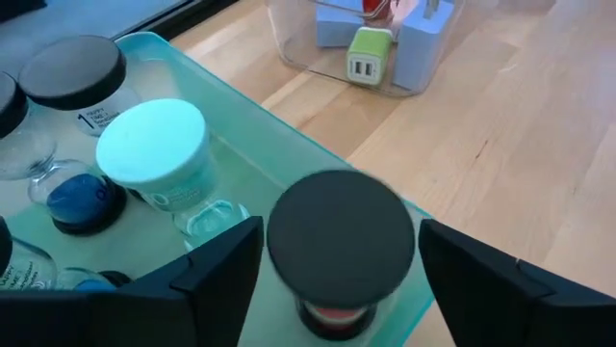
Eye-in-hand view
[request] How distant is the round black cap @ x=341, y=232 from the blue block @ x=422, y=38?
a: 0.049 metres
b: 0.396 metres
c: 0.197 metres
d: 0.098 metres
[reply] c
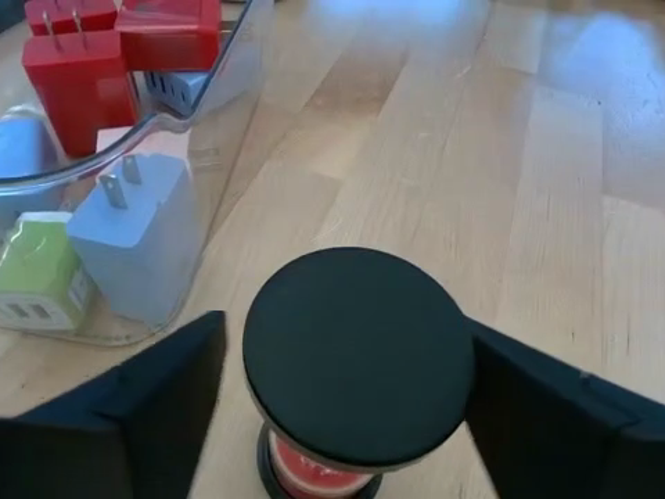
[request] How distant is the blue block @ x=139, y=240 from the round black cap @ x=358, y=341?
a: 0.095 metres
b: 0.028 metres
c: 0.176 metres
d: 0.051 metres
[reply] a
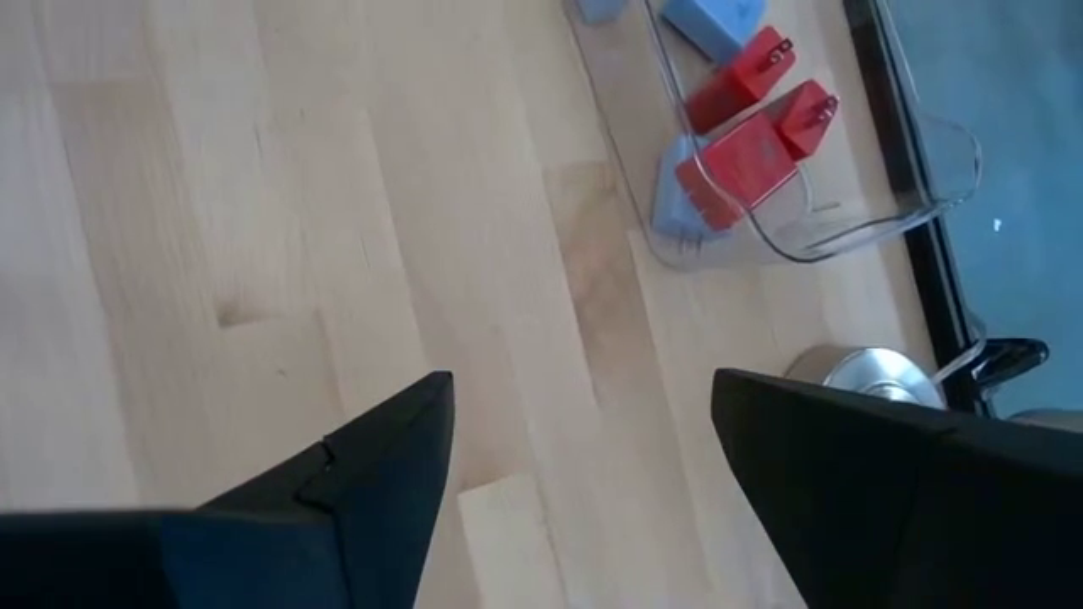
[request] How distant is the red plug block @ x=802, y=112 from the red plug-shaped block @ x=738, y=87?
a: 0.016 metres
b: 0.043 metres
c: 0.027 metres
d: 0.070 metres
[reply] b
